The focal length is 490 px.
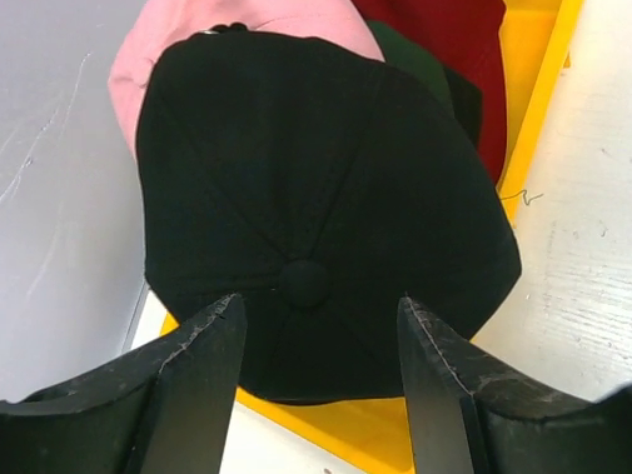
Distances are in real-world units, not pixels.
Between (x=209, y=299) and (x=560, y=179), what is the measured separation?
27.9 centimetres

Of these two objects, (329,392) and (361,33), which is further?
(361,33)

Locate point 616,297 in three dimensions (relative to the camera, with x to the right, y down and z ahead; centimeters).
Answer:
(19.9, 4.0, 31.4)

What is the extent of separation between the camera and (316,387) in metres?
0.197

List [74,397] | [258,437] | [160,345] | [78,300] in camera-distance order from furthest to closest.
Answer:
[78,300], [258,437], [160,345], [74,397]

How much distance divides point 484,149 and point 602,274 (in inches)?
4.60

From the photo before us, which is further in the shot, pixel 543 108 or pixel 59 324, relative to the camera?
pixel 59 324

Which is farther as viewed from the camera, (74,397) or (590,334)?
(590,334)

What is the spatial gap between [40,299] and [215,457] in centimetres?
44.1

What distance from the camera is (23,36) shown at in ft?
1.385

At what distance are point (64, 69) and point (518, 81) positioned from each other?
392mm

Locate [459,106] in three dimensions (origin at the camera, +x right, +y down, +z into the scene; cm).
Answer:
(9.5, -8.6, 32.2)

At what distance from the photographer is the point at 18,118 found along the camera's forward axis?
0.432m

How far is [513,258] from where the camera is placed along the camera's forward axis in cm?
21.4

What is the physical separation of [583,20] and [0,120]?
0.473 m

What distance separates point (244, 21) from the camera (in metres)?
0.250

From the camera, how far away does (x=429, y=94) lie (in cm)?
20.1

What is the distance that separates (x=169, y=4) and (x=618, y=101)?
0.302m

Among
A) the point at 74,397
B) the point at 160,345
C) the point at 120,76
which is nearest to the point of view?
the point at 74,397

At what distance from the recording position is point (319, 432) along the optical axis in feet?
1.088

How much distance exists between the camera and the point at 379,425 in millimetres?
364

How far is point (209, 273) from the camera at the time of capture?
178 millimetres

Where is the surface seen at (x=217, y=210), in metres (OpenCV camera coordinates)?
(-0.034, -0.009, 0.174)
